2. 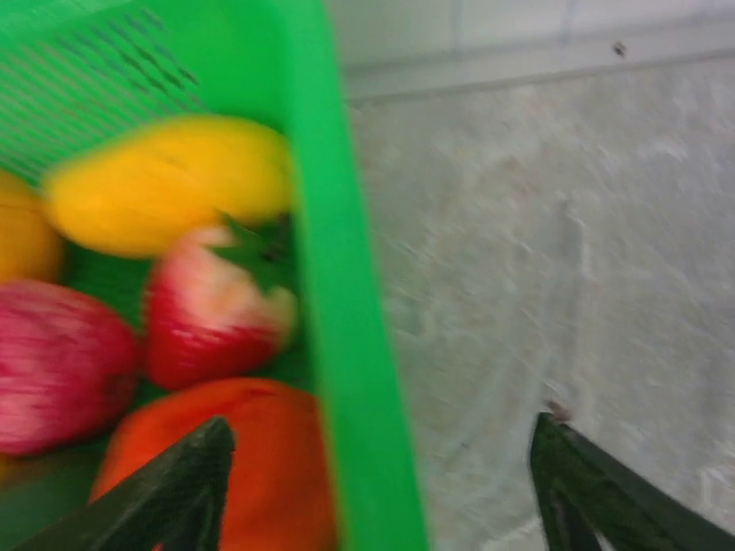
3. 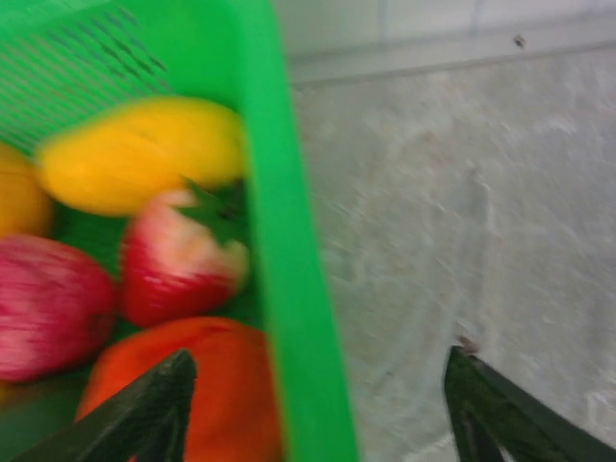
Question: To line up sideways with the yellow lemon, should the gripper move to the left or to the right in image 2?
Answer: left

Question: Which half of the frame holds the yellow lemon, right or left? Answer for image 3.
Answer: left

